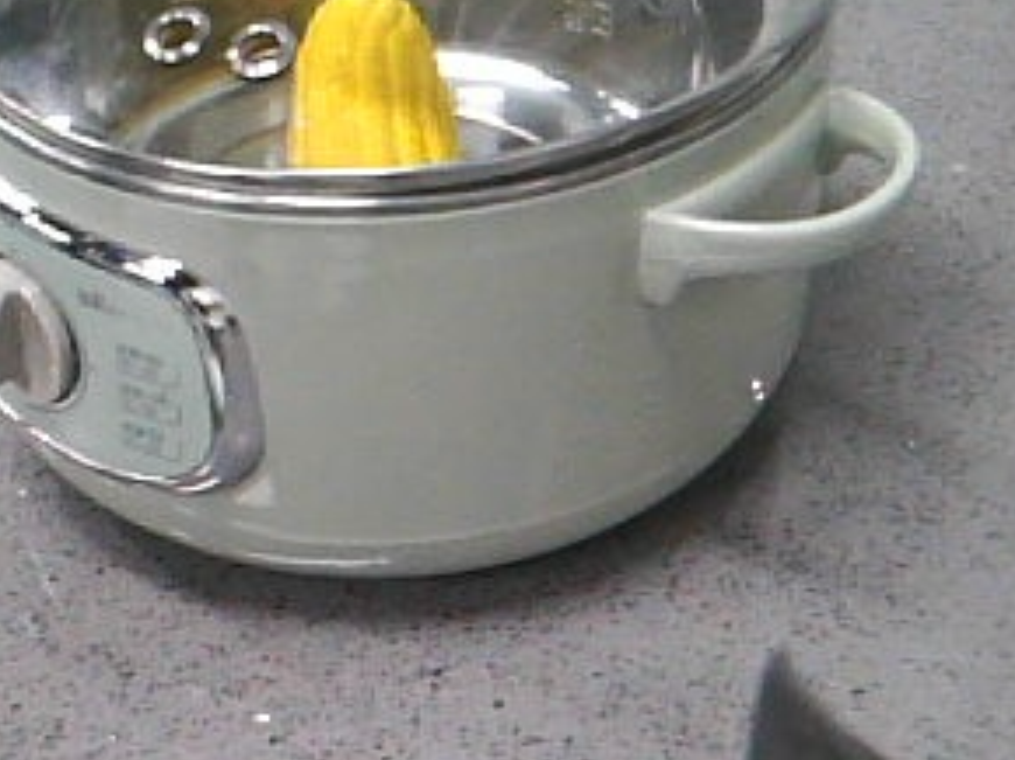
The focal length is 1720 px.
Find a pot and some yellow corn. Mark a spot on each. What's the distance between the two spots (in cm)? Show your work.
Pot: pixel (313, 365), depth ≈ 39.1 cm
Yellow corn: pixel (376, 110), depth ≈ 47.7 cm
Offset across the image ≈ 7.4 cm
Depth offset = 47.7 − 39.1 = 8.6 cm
Total distance = √(offset across the image² + depth offset²) = √(7.4² + 8.6²) = 11.3 cm
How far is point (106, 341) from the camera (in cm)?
40.5
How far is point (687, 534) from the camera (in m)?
0.473
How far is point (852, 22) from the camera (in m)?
0.667
